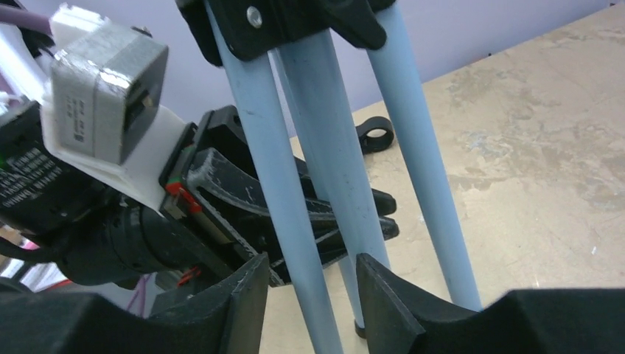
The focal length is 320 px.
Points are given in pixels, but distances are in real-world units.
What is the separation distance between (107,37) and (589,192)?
0.431 meters

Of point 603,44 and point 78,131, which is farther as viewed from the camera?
point 603,44

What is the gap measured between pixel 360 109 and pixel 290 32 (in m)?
0.574

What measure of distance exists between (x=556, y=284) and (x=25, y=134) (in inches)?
15.73

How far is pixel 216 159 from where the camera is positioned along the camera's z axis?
0.493 ft

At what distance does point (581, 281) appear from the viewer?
28.1 cm

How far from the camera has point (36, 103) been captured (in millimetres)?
164

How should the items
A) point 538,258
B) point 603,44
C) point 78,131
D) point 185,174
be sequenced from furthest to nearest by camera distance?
point 603,44 → point 538,258 → point 185,174 → point 78,131

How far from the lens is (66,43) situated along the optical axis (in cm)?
11.6

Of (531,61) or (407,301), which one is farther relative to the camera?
(531,61)

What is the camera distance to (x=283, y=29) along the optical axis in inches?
4.38

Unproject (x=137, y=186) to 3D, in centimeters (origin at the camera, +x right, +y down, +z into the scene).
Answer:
(-7.7, 0.2, 13.6)

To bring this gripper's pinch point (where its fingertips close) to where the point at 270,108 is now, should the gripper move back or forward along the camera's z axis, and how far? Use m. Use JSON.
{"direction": "back", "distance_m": 0.030}

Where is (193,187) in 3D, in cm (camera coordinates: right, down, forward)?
(-5.5, 0.3, 14.1)

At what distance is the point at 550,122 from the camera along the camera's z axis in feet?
1.392

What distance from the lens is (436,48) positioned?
61.2 cm

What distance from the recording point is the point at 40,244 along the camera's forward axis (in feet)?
0.590

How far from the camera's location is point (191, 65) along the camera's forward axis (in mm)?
609

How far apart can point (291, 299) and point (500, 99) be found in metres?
0.435

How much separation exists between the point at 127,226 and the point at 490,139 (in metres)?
0.448

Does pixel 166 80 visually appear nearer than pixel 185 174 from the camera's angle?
No

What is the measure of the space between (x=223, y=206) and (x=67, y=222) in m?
0.097

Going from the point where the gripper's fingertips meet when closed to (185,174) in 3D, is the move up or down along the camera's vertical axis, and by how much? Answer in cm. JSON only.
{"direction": "up", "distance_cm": 3.9}

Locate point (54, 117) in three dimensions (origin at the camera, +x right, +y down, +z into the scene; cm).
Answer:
(-9.3, -2.2, 11.2)

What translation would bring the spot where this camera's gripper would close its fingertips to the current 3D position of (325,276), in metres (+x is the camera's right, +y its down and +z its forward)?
(0.011, 0.083, 0.254)

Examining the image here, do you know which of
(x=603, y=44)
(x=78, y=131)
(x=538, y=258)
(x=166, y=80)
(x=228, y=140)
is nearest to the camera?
(x=78, y=131)

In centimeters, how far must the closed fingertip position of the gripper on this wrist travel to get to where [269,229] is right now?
4.4
